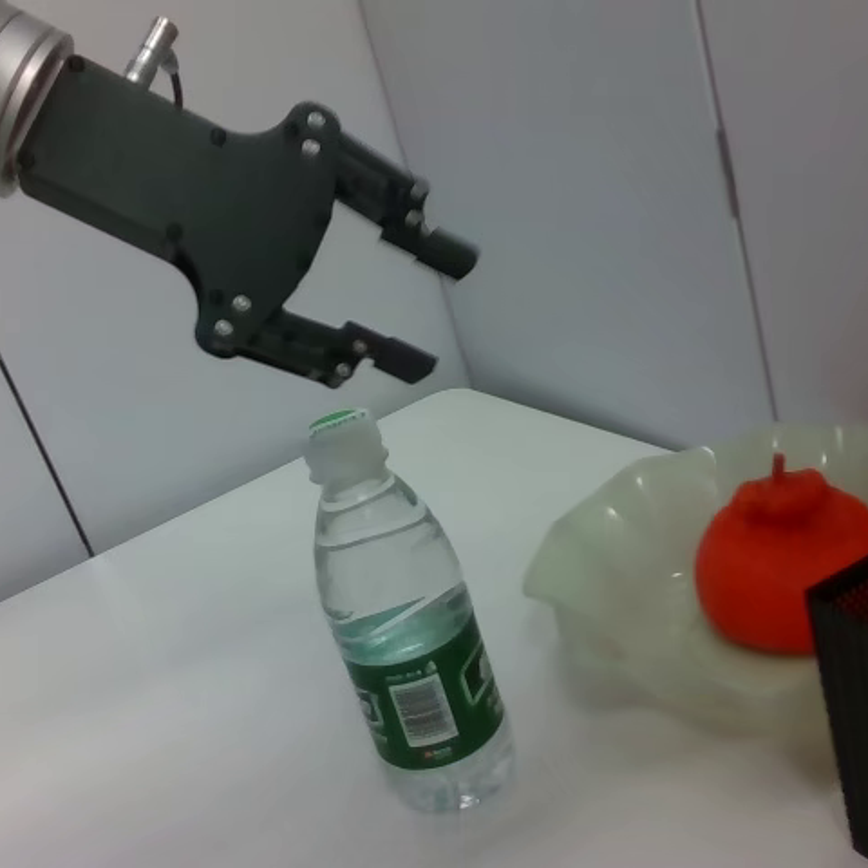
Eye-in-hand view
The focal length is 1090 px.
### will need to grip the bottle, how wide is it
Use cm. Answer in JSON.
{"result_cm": 5.9}

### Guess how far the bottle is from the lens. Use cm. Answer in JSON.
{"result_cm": 43.8}

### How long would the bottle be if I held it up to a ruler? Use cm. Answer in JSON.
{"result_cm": 18.0}

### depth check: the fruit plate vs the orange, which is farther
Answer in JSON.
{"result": "fruit plate"}

